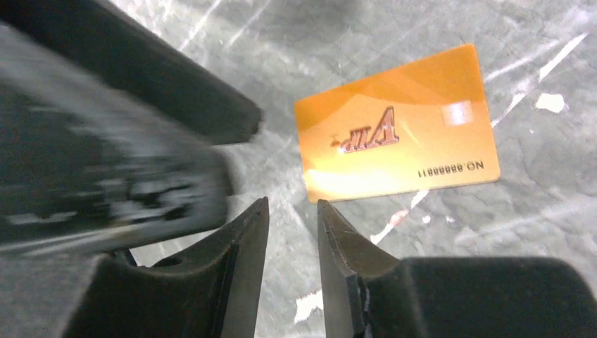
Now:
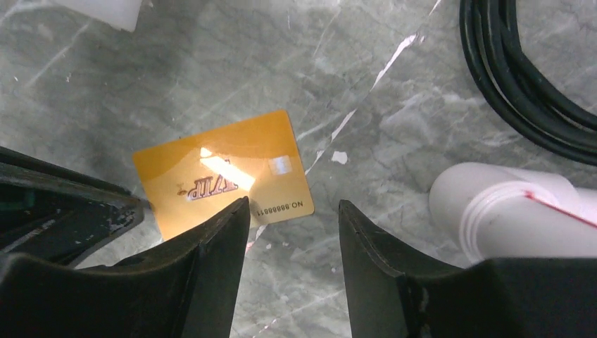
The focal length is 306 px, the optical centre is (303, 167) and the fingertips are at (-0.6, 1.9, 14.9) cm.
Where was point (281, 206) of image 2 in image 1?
[452, 167]
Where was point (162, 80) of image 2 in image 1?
[336, 26]
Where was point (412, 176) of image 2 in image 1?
out of view
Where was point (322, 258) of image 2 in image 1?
[504, 247]
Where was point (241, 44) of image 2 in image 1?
out of view
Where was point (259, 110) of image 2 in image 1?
[438, 48]
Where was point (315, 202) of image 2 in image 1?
[503, 165]
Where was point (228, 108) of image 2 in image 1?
[400, 49]
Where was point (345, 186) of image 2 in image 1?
[556, 144]
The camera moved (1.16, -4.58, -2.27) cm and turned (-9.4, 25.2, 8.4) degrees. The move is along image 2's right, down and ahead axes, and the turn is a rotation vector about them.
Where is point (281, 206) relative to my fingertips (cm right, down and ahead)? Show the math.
Same point in image 1: (452, 167)
Lens distortion: small
Without the rotation = (452, 167) rotated by (9.4, -25.2, -8.4) degrees = (303, 108)
Parallax in y = 108 − 206 = -98 px
Pixels from centre = 108 − 167 = -59 px
Depth = (focal length × move down − pixels from centre × move ahead) / parallax = (306 × (-4.58) − (-59) × (-2.27)) / (-98) = (-1401.48 − 133.93) / (-98) = -1535.41 / (-98) = 15.7 cm
Right of the camera = (x − centre x) × depth / focal length = (281 − 303) × 15.7 / 306 = -1.1 cm
Down from the camera = (y − centre y) × depth / focal length = (206 − 167) × 15.7 / 306 = 2.0 cm
From the fingertips = (right, down, depth) − fingertips = (-1.1, 2.0, 15.7) − (-0.6, 1.9, 14.9) = (-0.5, 0.1, 0.8) cm
Would the fingertips close on that exact spot? yes
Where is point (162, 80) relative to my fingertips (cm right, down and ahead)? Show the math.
Same point in image 1: (336, 26)
Lens distortion: small
Without the rotation = (336, 26) rotated by (9.4, -25.2, -8.4) degrees = (164, -47)
Parallax in y = -47 − 80 = -127 px
Pixels from centre = -47 − 167 = -214 px
Depth = (focal length × move down − pixels from centre × move ahead) / parallax = (306 × (-4.58) − (-214) × (-2.27)) / (-127) = (-1401.48 − 485.78) / (-127) = -1887.26 / (-127) = 14.9 cm
Right of the camera = (x − centre x) × depth / focal length = (162 − 303) × 14.9 / 306 = -6.9 cm
Down from the camera = (y − centre y) × depth / focal length = (80 − 167) × 14.9 / 306 = -4.2 cm
From the fingertips = (right, down, depth) − fingertips = (-6.9, -4.2, 14.9) − (-0.6, 1.9, 14.9) = (-6.3, -6.1, 0.0) cm
Would the fingertips close on that exact spot? no
